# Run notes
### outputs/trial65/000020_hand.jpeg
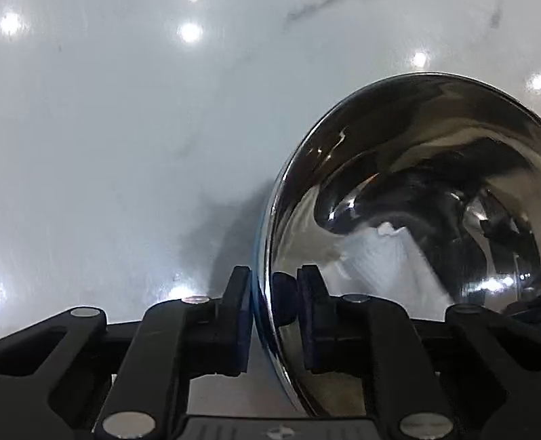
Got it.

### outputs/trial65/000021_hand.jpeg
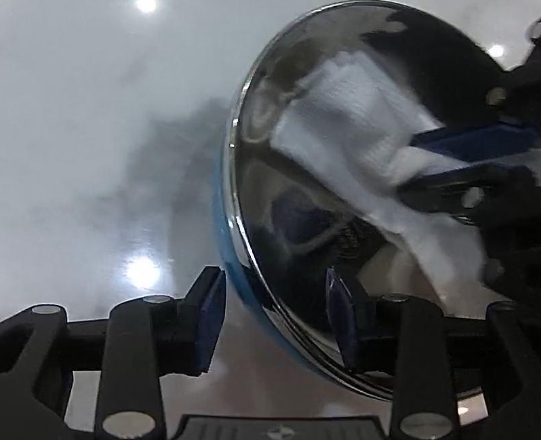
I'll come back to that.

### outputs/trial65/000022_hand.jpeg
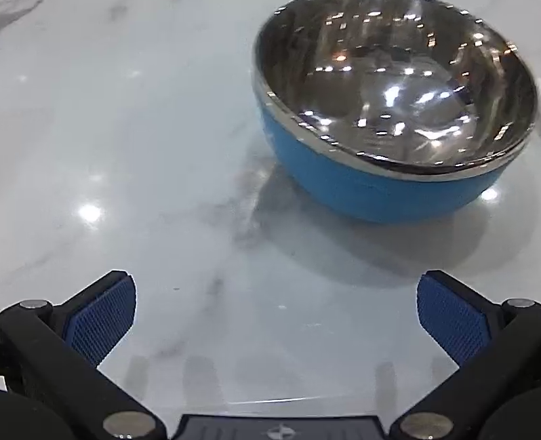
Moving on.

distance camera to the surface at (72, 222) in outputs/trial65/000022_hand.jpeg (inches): 9
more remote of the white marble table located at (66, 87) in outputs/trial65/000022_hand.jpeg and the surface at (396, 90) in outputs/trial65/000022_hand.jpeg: white marble table located at (66, 87) in outputs/trial65/000022_hand.jpeg
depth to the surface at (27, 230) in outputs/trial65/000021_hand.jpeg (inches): 7
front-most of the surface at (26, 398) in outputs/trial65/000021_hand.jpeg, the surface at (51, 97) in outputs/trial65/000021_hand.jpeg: surface at (26, 398) in outputs/trial65/000021_hand.jpeg
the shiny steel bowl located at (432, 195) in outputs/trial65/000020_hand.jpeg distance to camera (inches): 7
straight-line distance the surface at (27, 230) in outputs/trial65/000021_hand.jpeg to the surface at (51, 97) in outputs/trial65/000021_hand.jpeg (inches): 2
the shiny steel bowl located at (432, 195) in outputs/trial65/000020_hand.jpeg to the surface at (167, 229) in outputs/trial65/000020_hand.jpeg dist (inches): 4
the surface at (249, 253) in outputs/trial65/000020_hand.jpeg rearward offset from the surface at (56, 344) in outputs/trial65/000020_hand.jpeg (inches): 4
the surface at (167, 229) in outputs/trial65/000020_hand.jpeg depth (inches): 7
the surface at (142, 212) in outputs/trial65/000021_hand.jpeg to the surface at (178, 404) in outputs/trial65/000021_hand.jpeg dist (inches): 3
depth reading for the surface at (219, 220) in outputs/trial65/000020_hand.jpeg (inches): 8
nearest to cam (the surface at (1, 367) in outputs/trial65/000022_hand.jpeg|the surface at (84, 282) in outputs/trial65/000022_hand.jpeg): surface at (1, 367) in outputs/trial65/000022_hand.jpeg
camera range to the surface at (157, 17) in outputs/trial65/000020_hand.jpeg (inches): 8
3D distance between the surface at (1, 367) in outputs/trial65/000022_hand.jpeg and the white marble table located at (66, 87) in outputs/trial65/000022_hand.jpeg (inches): 9
